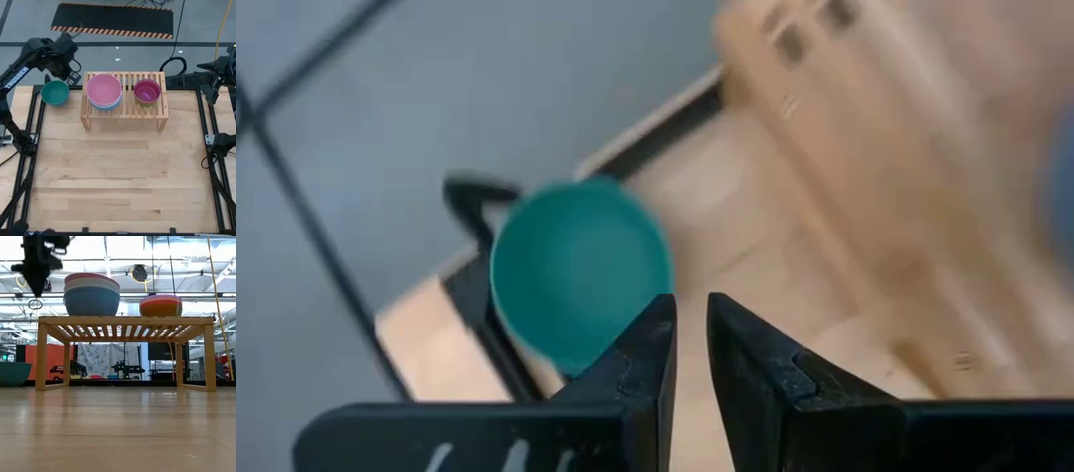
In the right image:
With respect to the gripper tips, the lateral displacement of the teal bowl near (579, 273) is 8 cm to the left.
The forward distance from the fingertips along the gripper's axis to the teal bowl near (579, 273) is 26 cm.
